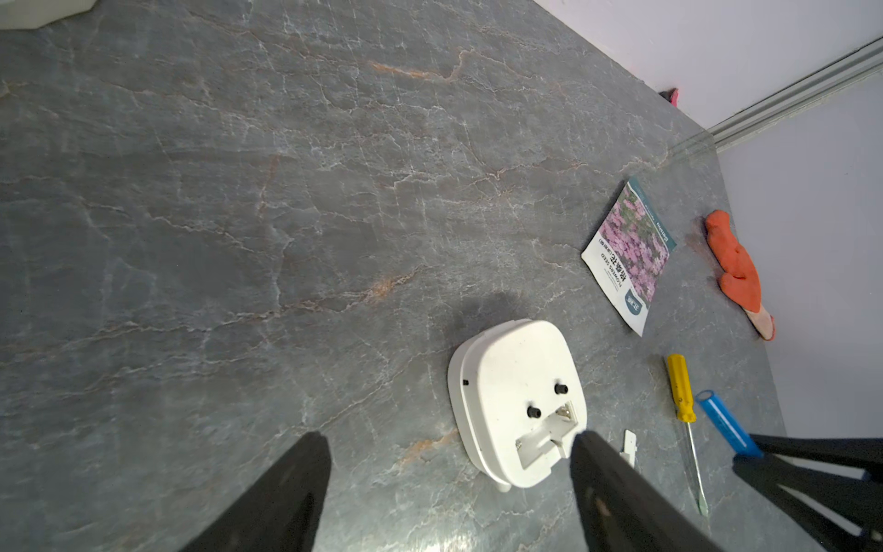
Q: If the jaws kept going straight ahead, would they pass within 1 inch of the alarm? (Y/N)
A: N.
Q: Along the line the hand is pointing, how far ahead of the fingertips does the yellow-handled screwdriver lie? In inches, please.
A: 7.5 inches.
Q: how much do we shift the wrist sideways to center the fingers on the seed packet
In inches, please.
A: Right: 8.5 inches.
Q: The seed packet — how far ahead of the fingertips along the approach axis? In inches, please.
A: 10.5 inches.
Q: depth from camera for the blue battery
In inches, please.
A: 8.5 inches.
